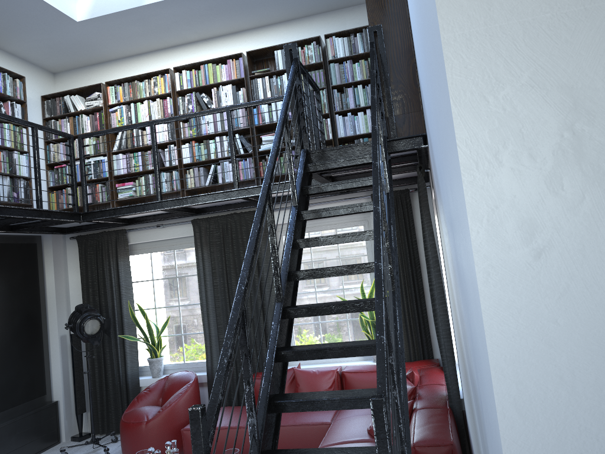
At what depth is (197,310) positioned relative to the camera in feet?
20.5

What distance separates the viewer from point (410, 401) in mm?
3887

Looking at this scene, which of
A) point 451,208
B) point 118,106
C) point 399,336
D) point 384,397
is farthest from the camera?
point 118,106

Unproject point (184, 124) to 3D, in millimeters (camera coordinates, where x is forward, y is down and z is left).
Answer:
(6015, -937, 1361)

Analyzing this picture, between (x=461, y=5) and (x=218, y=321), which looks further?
(x=218, y=321)

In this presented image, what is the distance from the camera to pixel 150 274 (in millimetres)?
6418

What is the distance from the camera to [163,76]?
6.10 meters

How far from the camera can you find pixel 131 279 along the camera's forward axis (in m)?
6.26

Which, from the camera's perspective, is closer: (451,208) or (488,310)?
(488,310)

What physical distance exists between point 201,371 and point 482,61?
5.79 meters

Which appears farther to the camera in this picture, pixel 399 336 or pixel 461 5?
pixel 399 336

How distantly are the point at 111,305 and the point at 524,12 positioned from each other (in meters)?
6.04

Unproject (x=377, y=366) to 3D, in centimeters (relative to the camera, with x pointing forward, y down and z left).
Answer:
(168, 52, -24)

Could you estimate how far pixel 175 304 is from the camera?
6313 mm

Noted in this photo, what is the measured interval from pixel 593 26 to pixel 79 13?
5642 mm

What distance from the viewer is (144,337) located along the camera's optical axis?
612 cm

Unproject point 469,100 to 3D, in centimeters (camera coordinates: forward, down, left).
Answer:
(105, -21, -33)

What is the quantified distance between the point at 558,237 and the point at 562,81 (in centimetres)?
30

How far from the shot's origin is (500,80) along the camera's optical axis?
104 centimetres

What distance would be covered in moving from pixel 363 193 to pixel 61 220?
3111 mm

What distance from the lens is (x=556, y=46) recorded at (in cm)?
102

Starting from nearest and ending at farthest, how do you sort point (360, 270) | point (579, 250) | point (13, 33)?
1. point (579, 250)
2. point (360, 270)
3. point (13, 33)

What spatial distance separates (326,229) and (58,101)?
365cm
